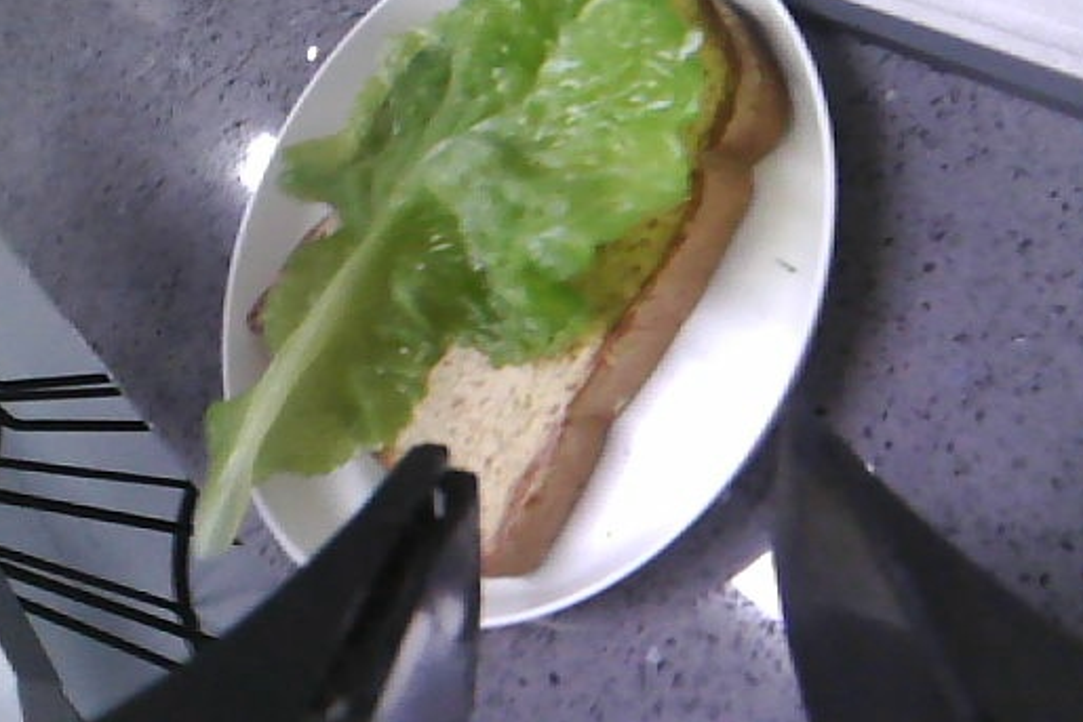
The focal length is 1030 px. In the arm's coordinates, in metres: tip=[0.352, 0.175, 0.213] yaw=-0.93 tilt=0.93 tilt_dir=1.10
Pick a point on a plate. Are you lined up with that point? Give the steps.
Plate: pixel (702, 411)
Where the gripper would land if it went straight down: (910, 596)
Gap right in the image ~ -0.036 m
Gap up in the image ~ 0.038 m
Image right, in the arm's axes = (cos(yaw), sin(yaw)) = (cos(-0.93), sin(-0.93)) = (0.598, -0.802)
Image up, in the arm's axes = (-sin(yaw), cos(yaw)) = (0.802, 0.598)
Move = gap right * image right + gap up * image up = -0.036 * (0.598, -0.802) + 0.038 * (0.802, 0.598) = (0.009, 0.052) m
Target = tip + move = (0.352, 0.175) + (0.009, 0.052) = (0.361, 0.227) m
Distance to move = sqrt(0.009**2 + 0.052**2) = 0.053 m
Lined up (within 0.02 m)? 0.053 >= 0.02, so no
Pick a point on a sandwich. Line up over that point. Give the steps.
Sandwich: pixel (534, 184)
Where the gripper would land if it went straight down: (910, 596)
Gap right in the image ~ -0.050 m
Gap up in the image ~ 0.078 m
Image right, in the arm's axes = (cos(yaw), sin(yaw)) = (cos(-0.93), sin(-0.93)) = (0.598, -0.802)
Image up, in the arm's axes = (-sin(yaw), cos(yaw)) = (0.802, 0.598)
Move = gap right * image right + gap up * image up = -0.050 * (0.598, -0.802) + 0.078 * (0.802, 0.598) = (0.033, 0.087) m
Target = tip + move = (0.352, 0.175) + (0.033, 0.087) = (0.385, 0.262) m
Distance to move = sqrt(0.033**2 + 0.087**2) = 0.093 m
Lined up before moving (within 0.02 m)? 0.093 >= 0.02, so no
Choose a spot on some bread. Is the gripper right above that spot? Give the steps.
Bread: pixel (525, 426)
Where the gripper would land if it went straight down: (910, 596)
Gap right in the image ~ -0.073 m
Gap up in the image ~ 0.038 m
Image right, in the arm's axes = (cos(yaw), sin(yaw)) = (cos(-0.93), sin(-0.93)) = (0.598, -0.802)
Image up, in the arm's axes = (-sin(yaw), cos(yaw)) = (0.802, 0.598)
Move = gap right * image right + gap up * image up = -0.073 * (0.598, -0.802) + 0.038 * (0.802, 0.598) = (-0.013, 0.081) m
Target = tip + move = (0.352, 0.175) + (-0.013, 0.081) = (0.339, 0.256) m
Distance to move = sqrt((-0.013)**2 + 0.081**2) = 0.082 m
Lined up (within 0.02 m)? 0.082 >= 0.02, so no
